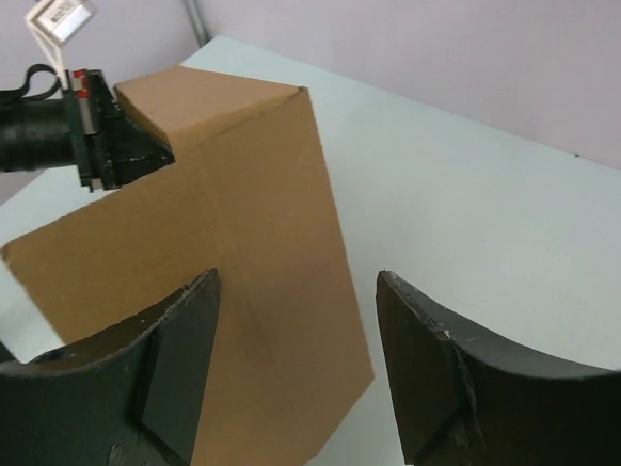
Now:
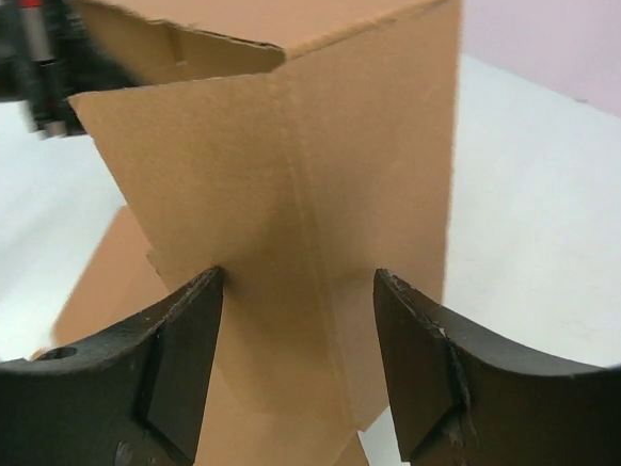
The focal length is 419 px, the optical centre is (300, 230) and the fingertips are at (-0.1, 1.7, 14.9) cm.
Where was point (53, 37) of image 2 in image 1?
[99, 117]
